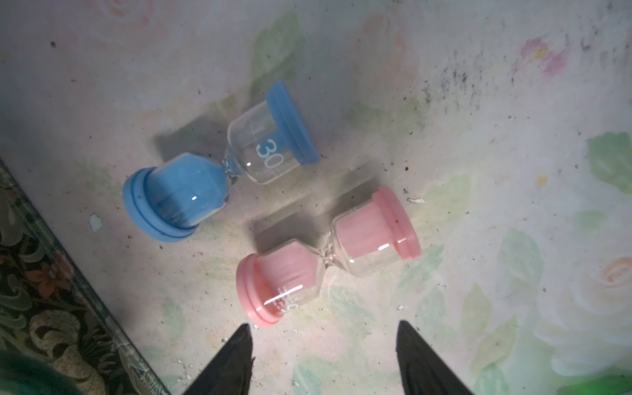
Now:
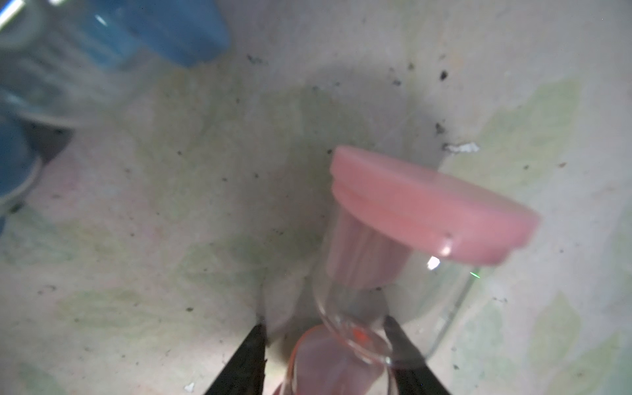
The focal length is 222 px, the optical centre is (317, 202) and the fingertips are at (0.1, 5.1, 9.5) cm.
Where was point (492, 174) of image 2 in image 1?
[432, 214]
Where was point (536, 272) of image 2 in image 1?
[461, 270]
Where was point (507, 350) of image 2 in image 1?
[449, 320]
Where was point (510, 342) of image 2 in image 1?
[450, 314]
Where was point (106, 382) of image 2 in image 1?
[210, 316]
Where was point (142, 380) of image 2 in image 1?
[231, 317]
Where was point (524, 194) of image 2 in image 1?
[449, 225]
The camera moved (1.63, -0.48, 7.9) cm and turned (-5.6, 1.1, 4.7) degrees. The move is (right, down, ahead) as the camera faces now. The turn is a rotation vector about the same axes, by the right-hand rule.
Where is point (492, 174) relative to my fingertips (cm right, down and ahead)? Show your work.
Same point in image 1: (432, 214)
Lens distortion: small
Corrected for the turn = (432, 214) rotated by (5.6, -1.1, -4.7) degrees = (427, 183)
Shift in x = 427 − 492 = -65 px
Pixels from centre = 427 − 317 = 110 px
Depth = (focal length × move right − pixels from centre × move ahead) ÷ shift = (222 × 1.63 − 110 × 7.9) ÷ (-65) = (361.86 − 869) ÷ (-65) = -507.14 ÷ (-65) = 7.8 cm
Right of the camera = (x − centre x) × depth ÷ focal length = (492 − 317) × 7.8 ÷ 222 = 6.1 cm
Down from the camera = (y − centre y) × depth ÷ focal length = (174 − 202) × 7.8 ÷ 222 = -1.0 cm
From the fingertips = (right, down, depth) − fingertips = (6.1, -1.0, 7.8) − (0.1, 5.1, 9.5) = (6.0, -6.1, -1.7) cm
Between the fingers? no
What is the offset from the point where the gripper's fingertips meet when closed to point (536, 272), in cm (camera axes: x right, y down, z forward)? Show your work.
Same point in image 1: (461, 270)
Lens distortion: small
Corrected for the turn = (461, 270) rotated by (5.6, -1.1, -4.7) degrees = (456, 235)
Shift in x = 456 − 536 = -80 px
Pixels from centre = 456 − 317 = 139 px
Depth = (focal length × move right − pixels from centre × move ahead) ÷ shift = (222 × 1.63 − 139 × 7.9) ÷ (-80) = (361.86 − 1098.1) ÷ (-80) = -736.24 ÷ (-80) = 9.2 cm
Right of the camera ≈ 9.1 cm
Down from the camera ≈ 2.7 cm
From the fingertips = (right, down, depth) − fingertips = (9.1, 2.7, 9.2) − (0.1, 5.1, 9.5) = (9.0, -2.4, -0.3) cm
Between the fingers? no
